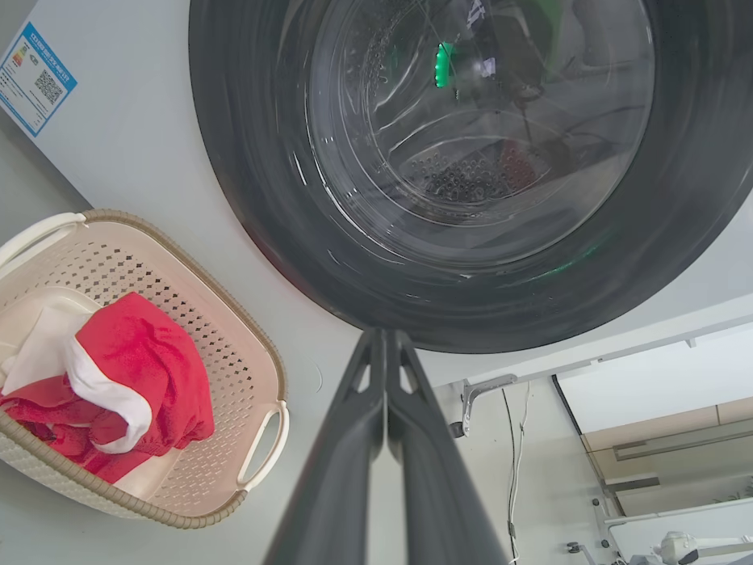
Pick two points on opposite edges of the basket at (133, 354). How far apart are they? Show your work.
Actual size ≈ 22.1 cm
Edge pixels: (36, 480), (202, 268)
Size in the image = sqrt((202 - 36)^2 + (480 - 268)^2) = 269 px
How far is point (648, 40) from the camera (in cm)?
29.5
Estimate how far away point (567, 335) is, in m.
0.39
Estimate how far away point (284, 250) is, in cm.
39.8
